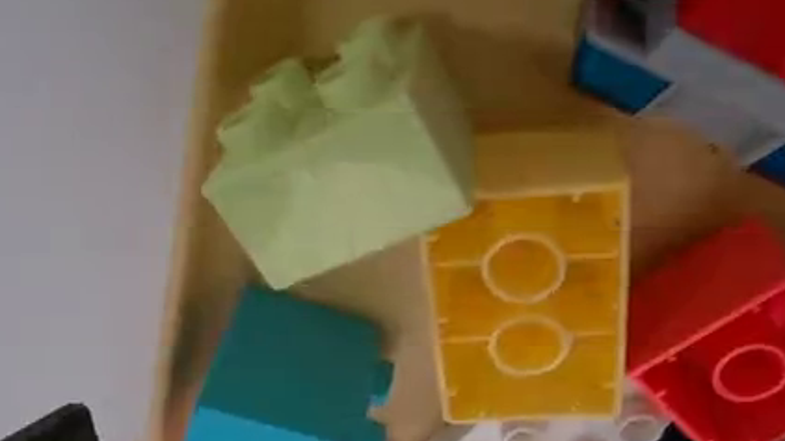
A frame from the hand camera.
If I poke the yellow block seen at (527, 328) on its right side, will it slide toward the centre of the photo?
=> yes
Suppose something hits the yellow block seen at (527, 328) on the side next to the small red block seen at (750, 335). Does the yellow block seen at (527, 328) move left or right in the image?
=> left
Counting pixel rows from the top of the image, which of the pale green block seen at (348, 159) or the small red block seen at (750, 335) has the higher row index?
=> the small red block
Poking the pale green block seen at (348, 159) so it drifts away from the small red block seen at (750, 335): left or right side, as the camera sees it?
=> right
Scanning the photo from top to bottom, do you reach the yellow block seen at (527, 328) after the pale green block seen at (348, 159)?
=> yes
